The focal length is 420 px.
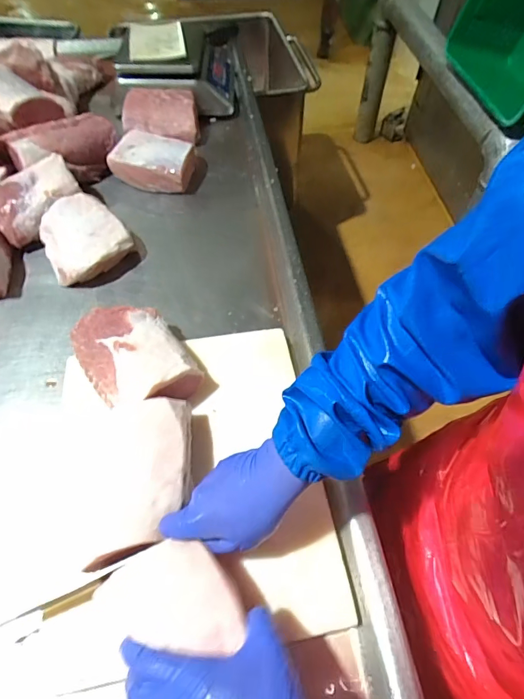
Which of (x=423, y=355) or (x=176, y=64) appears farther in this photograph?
(x=176, y=64)

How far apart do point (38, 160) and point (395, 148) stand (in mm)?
1917

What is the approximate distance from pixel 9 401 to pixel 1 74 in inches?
25.65

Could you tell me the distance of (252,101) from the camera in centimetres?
99.6

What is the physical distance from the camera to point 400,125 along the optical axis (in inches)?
88.24

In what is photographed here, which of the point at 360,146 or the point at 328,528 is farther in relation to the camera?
the point at 360,146

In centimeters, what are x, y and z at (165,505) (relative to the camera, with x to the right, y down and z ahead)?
(-9.6, 15.5, 41.6)

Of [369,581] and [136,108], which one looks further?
[136,108]

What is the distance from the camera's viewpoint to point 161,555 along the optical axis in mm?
415

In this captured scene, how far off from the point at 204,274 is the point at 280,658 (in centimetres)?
53.6

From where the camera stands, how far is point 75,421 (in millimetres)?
537

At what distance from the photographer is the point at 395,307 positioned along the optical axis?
1.042 ft

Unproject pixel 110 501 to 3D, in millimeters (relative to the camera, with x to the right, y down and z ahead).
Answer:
(-159, 160, 439)

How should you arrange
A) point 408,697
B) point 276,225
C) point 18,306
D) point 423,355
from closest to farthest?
1. point 423,355
2. point 408,697
3. point 18,306
4. point 276,225

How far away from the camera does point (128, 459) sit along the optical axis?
0.46 m

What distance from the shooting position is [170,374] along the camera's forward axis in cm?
49.4

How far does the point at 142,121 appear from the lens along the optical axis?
891 millimetres

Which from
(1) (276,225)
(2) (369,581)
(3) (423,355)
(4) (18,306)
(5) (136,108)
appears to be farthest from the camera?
(5) (136,108)

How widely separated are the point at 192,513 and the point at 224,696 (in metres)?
0.14

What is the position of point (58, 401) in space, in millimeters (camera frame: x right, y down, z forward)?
(-277, 71, 570)

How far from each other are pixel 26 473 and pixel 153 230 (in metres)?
0.45

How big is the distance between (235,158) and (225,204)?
18.2 cm

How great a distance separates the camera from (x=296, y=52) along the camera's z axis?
1742 mm
